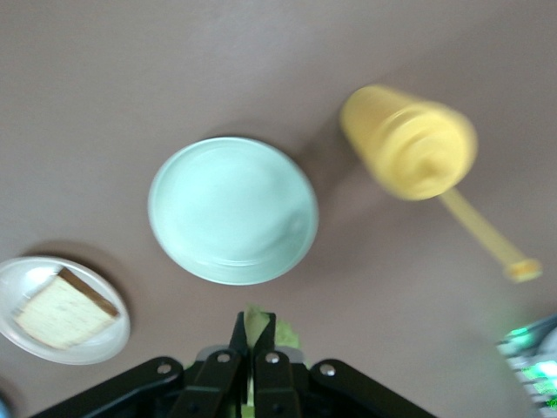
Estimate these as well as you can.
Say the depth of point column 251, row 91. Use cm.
36.7 centimeters
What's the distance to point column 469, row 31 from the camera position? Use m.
0.338 meters
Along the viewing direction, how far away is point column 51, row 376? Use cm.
57.8 centimeters
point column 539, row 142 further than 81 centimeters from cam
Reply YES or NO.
NO
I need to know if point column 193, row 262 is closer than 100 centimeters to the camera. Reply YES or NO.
YES
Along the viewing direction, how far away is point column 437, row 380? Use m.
0.573 meters
